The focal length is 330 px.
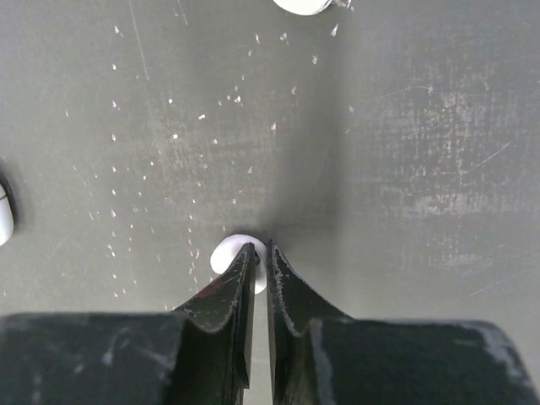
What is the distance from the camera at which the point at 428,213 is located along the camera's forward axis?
130mm

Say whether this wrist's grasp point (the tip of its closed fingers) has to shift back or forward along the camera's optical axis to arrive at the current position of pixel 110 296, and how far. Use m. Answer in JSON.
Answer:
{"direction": "forward", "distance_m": 0.038}

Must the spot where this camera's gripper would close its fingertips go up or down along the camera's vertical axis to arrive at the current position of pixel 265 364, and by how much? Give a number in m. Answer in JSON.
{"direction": "down", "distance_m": 0.067}

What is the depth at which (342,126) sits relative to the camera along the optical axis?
126mm

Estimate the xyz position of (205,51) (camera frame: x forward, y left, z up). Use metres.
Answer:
(0.128, 0.025, 0.060)

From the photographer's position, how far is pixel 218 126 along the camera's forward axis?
0.451 feet

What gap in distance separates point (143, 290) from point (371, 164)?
0.14 m

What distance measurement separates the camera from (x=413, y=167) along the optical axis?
0.13 meters

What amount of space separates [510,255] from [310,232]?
0.08 meters

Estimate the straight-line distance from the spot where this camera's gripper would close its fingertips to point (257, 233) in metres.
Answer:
0.008

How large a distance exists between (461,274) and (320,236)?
0.06 meters

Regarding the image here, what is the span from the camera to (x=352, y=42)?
0.12m

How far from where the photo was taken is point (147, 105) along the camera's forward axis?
0.463ft

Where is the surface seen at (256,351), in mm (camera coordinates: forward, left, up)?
(177, 7, -79)

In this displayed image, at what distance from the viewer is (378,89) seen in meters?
0.12

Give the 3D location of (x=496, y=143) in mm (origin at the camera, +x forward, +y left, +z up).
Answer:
(116, -81, 22)

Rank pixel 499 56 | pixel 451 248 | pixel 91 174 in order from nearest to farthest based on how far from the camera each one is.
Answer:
pixel 499 56 → pixel 451 248 → pixel 91 174

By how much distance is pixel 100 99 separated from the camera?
145mm

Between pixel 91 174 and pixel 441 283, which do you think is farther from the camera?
pixel 91 174

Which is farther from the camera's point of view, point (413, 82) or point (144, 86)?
point (144, 86)

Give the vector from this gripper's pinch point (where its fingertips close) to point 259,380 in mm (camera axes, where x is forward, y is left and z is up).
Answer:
(35, 2, -78)

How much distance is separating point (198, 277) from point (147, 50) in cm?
10.6

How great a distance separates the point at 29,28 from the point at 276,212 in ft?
0.44

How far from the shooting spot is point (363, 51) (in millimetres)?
116

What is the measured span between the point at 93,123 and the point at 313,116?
100 millimetres

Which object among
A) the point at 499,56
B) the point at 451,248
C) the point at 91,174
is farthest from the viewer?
the point at 91,174
